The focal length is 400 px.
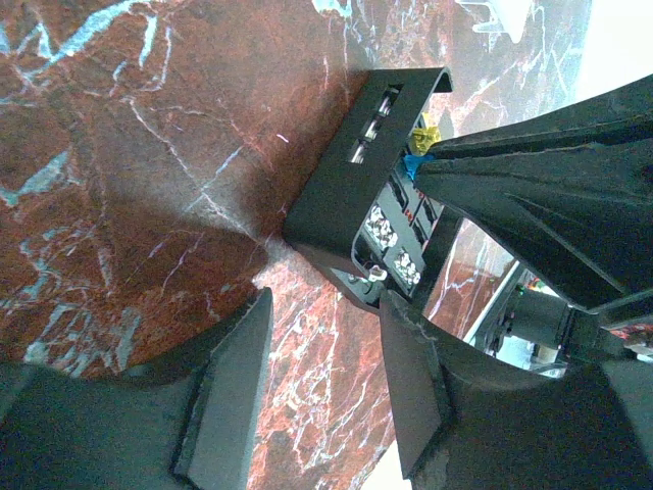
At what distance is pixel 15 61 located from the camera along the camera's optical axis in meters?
0.08

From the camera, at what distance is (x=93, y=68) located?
0.290 ft

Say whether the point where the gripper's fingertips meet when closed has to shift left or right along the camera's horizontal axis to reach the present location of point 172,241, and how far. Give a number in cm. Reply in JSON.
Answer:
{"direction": "left", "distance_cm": 3.8}

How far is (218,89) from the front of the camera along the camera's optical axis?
0.12 meters

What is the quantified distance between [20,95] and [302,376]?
14.7cm

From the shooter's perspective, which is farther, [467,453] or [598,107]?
[598,107]

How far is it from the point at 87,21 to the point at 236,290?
86 mm

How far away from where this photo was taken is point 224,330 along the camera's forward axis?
102 millimetres

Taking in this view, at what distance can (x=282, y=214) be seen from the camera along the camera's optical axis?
0.486ft

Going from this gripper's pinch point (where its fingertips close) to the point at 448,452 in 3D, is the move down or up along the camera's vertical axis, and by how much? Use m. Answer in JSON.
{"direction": "down", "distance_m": 0.018}

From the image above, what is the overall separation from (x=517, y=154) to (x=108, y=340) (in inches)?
5.13

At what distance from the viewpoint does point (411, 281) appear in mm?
190

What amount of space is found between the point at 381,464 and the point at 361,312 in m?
0.15

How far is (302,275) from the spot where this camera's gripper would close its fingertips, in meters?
0.02

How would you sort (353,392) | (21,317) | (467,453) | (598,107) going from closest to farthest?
1. (467,453)
2. (21,317)
3. (598,107)
4. (353,392)

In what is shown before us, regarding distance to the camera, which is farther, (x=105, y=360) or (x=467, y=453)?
(x=105, y=360)

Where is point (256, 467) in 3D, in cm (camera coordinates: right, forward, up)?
(-3.1, 17.4, -9.7)

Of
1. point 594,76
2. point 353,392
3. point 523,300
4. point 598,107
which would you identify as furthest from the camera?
point 594,76

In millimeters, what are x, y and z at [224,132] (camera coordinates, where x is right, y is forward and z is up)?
(-31, 120, 34)

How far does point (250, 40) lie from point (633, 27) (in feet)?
2.09

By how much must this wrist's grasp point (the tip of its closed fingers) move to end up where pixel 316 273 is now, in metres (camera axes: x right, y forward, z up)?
(0.002, 0.024, 0.006)

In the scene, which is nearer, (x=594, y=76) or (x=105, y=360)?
(x=105, y=360)

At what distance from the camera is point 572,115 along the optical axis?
11.6 centimetres

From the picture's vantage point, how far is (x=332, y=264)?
148 mm

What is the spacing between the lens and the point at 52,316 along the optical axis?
0.310ft

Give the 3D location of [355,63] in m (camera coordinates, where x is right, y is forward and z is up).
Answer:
(0.011, 0.160, 0.073)
